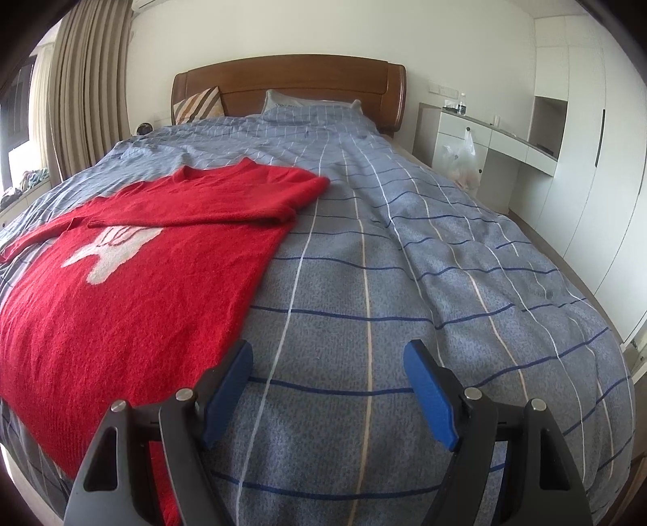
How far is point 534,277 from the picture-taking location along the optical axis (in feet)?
0.602

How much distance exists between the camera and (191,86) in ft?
4.230

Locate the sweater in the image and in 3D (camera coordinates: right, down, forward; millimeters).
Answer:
[121, 291], at (-149, 10, 135)

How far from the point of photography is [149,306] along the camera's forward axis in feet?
0.427

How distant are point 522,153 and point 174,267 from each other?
6.847 feet

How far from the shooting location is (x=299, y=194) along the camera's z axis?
28.4cm

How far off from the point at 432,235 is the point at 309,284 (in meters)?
0.147

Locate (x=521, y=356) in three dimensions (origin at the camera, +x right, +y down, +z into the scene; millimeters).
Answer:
(121, 48, 114)

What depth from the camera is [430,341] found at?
139 millimetres

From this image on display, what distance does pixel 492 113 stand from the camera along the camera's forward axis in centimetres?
141.1

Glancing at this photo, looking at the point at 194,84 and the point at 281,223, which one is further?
the point at 194,84

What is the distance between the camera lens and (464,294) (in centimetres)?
17.2

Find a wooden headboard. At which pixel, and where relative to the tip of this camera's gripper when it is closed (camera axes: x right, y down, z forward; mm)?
(291,81), offset (-246, -1412, 1198)

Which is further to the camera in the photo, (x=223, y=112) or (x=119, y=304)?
(x=223, y=112)

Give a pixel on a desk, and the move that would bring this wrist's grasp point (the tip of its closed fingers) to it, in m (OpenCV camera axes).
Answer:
[506,142], offset (1.247, -0.985, 1.072)

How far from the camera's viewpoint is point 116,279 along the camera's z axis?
0.470ft

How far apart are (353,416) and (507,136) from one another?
1.946 meters

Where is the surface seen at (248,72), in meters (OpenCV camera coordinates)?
(-0.566, -1.488, 1.274)

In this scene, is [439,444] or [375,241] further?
[375,241]

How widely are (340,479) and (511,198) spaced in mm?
2709
